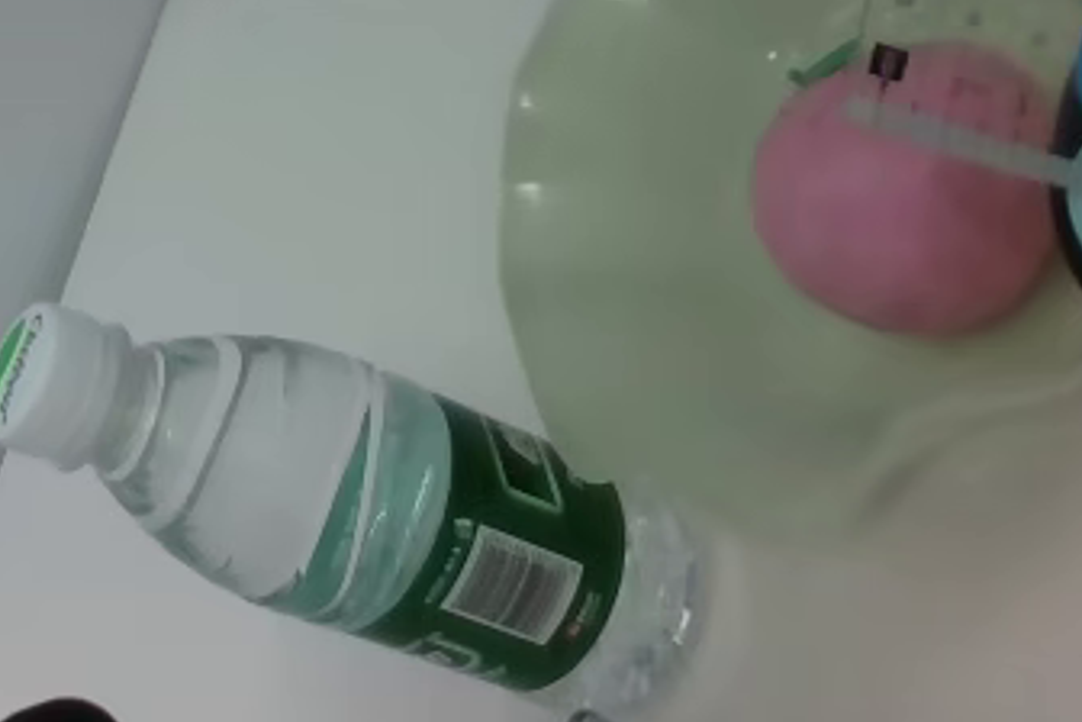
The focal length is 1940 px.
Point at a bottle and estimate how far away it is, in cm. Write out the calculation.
Location: (339, 497)
Edge pixels: (294, 615), (395, 378)
Size in the image = √((395 − 294)² + (615 − 378)²) = 258 px
Real size ≈ 5.7 cm
Depth = focal length × real size ÷ size in the image = 1940 × 5.7 ÷ 258 = 42.9 cm
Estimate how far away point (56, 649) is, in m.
0.739
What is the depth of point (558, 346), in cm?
47.1
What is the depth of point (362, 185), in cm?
68.7
